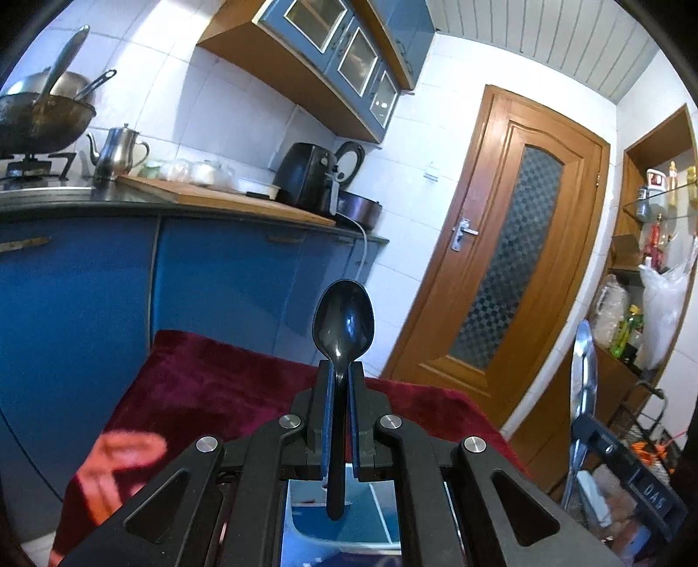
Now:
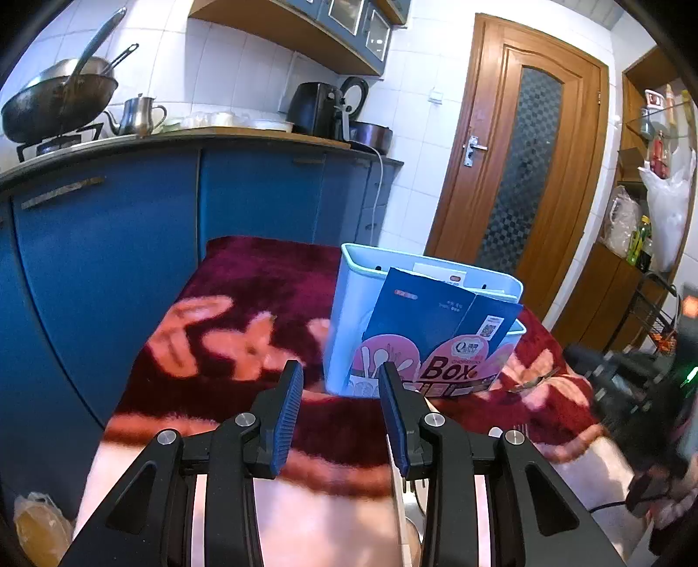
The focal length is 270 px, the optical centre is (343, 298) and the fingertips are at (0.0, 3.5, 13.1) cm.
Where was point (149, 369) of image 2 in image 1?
[80, 504]
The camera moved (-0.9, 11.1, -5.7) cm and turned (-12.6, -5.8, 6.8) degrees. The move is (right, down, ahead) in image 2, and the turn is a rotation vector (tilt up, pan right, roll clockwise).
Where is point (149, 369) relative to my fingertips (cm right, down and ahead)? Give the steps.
In image 1: (80, 504)
Lens distortion: too large to triangulate
Estimated depth ≈ 19.3 cm
Right of the camera ≈ -17.7 cm
Down from the camera ≈ 6.5 cm
Offset = (right, down, depth) - fingertips = (-17.7, 6.5, 19.3) - (0.0, 3.5, 13.1) = (-17.7, 3.0, 6.2) cm
Between the fingers? no
